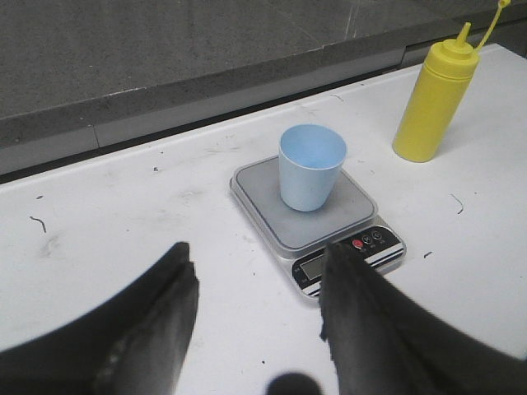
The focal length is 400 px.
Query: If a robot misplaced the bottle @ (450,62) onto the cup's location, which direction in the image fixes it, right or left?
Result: right
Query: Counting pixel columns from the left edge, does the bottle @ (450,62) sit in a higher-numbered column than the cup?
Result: yes
